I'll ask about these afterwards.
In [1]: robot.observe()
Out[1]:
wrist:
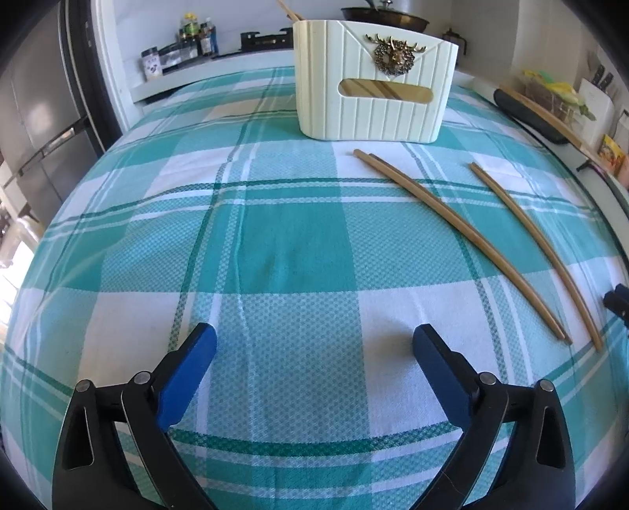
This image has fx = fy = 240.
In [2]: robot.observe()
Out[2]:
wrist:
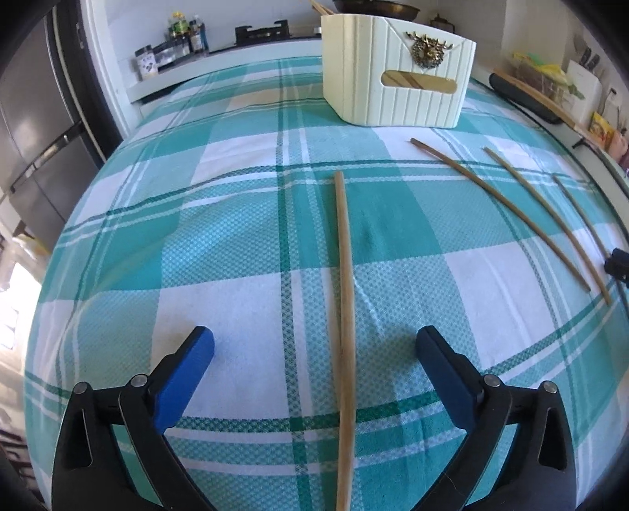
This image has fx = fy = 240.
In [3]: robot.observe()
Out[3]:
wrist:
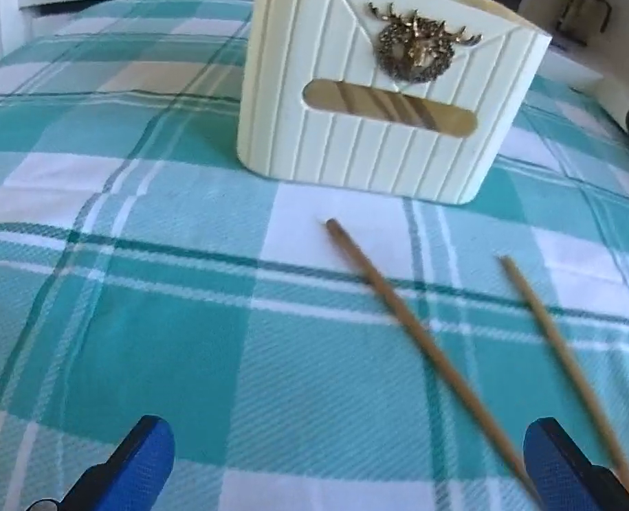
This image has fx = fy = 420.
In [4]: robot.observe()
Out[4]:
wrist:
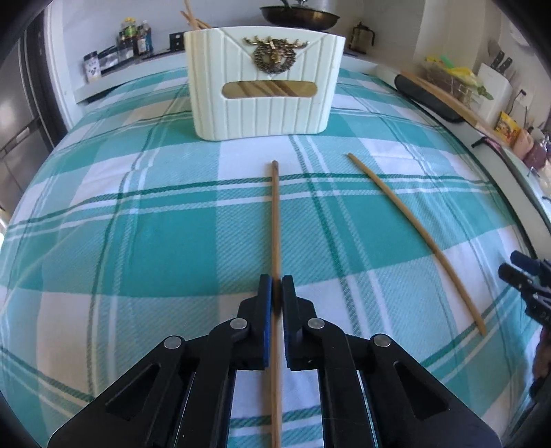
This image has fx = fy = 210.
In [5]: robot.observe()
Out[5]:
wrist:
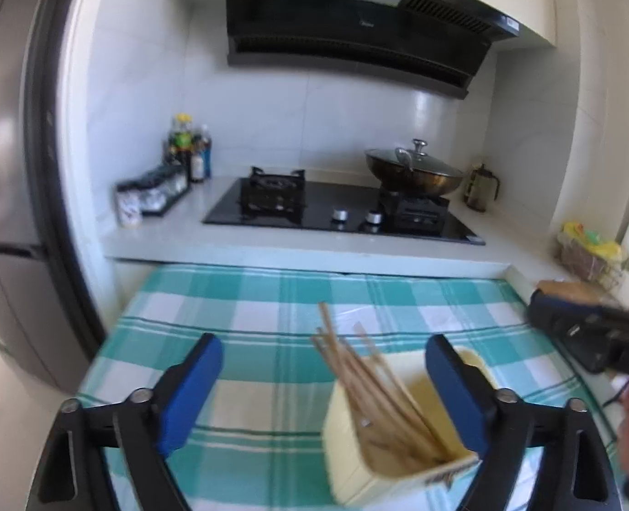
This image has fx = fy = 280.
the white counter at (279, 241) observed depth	593 millimeters.
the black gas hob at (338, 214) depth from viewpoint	688 millimeters.
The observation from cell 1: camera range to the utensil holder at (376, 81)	171 millimeters.
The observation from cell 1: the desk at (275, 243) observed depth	146 millimeters.
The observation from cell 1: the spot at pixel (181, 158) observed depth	217 millimeters.
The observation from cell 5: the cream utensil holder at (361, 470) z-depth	160 millimeters.
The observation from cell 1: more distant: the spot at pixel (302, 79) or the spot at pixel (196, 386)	The spot at pixel (302, 79).
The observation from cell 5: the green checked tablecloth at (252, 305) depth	491 millimeters.
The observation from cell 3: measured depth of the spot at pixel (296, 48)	192 millimeters.
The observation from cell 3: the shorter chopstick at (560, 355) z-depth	188 millimeters.
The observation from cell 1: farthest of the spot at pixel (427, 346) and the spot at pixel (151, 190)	The spot at pixel (151, 190).
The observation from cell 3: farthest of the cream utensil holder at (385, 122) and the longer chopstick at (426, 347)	The cream utensil holder.
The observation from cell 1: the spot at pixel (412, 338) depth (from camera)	108 millimeters.
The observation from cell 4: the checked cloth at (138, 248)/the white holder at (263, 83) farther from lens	The white holder.
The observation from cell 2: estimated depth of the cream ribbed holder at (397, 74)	176 millimeters.
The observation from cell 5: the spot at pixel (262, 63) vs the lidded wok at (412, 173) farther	The spot at pixel (262, 63).
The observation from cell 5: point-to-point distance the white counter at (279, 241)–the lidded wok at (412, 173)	386 millimeters.
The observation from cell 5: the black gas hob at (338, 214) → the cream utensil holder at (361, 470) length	588 millimeters.
